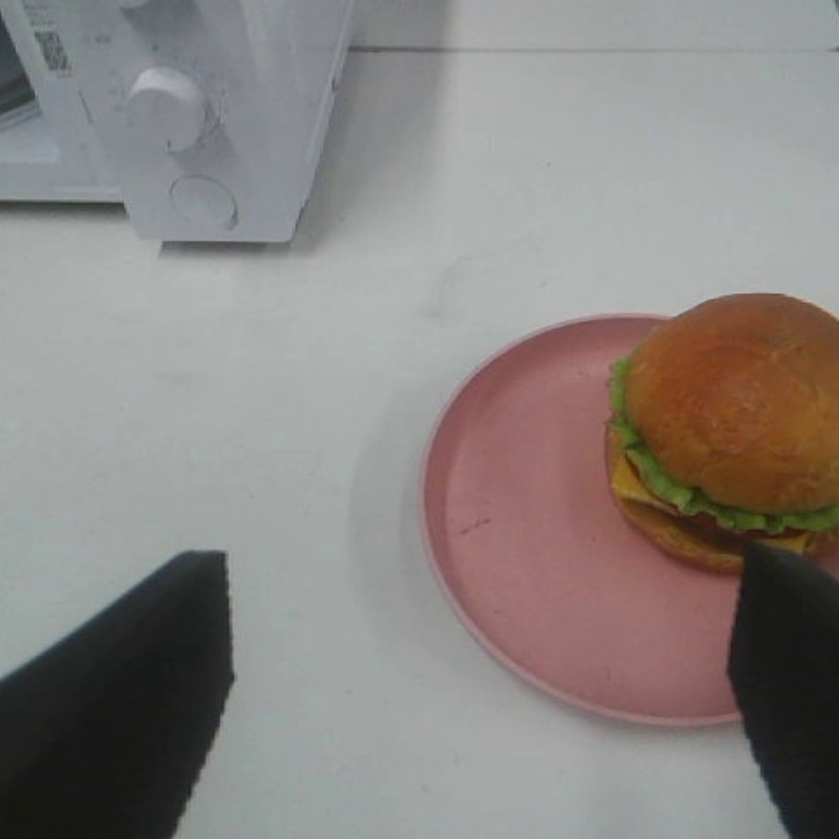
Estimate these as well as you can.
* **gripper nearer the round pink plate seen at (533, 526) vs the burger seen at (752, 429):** burger
